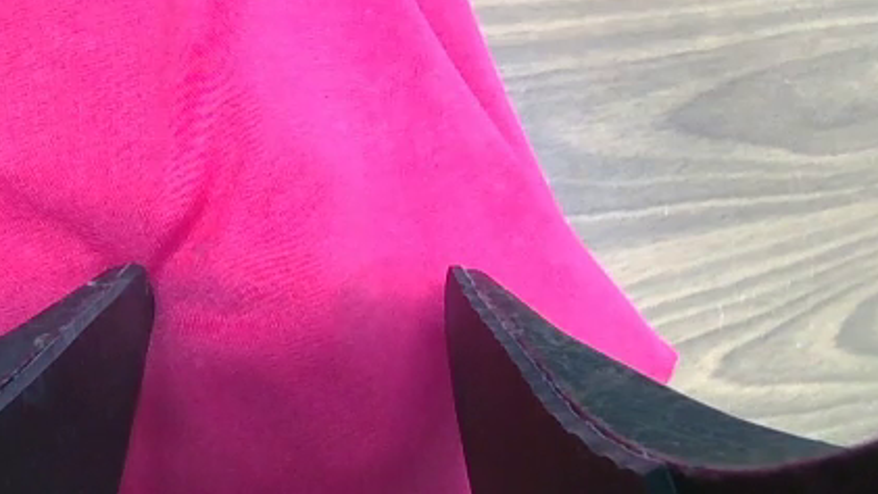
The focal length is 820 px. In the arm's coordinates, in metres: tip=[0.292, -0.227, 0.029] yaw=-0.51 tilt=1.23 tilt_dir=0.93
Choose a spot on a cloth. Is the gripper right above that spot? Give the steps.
Cloth: at (174, 105)
Going straight down, the gripper lands at: (295, 286)
Gap right in the picture: about -0.027 m
Gap up in the picture: about 0.027 m
Picture right, in the arm's axes = (cos(yaw), sin(yaw)) = (cos(-0.51), sin(-0.51)) = (0.873, -0.488)
Picture up, in the arm's axes = (-sin(yaw), cos(yaw)) = (0.488, 0.873)
Move = gap right * picture right + gap up * picture up = -0.027 * (0.873, -0.488) + 0.027 * (0.488, 0.873) = (-0.010, 0.037) m
Target = tip + move = (0.292, -0.227) + (-0.010, 0.037) = (0.282, -0.190) m
Distance to move = sqrt((-0.010)^2 + 0.037^2) = 0.038 m
Lined up (within 0.02 m)? 0.038 >= 0.02, so no
